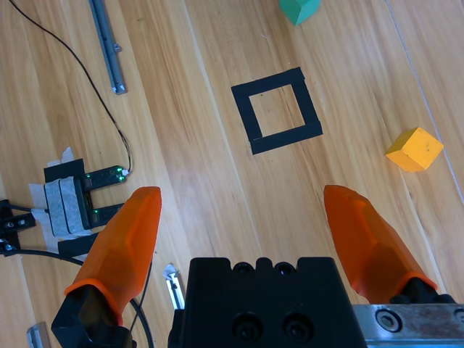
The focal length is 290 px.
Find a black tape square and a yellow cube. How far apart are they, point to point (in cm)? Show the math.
Black tape square: pixel (267, 80), depth ~ 40.2 cm
Yellow cube: pixel (414, 148), depth ~ 35.3 cm
Gap across the image ~ 20.5 cm
Depth gap = 40.2 - 35.3 = 4.9 cm
Straight-line distance = sqrt(gap across the image**2 + depth gap**2) = sqrt(20.5**2 + 4.9**2) = 21.1 cm
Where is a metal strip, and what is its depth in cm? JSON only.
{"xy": [106, 43], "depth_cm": 39.3}
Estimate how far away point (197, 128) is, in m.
0.397
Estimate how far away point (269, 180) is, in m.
0.390
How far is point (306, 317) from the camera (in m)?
0.068
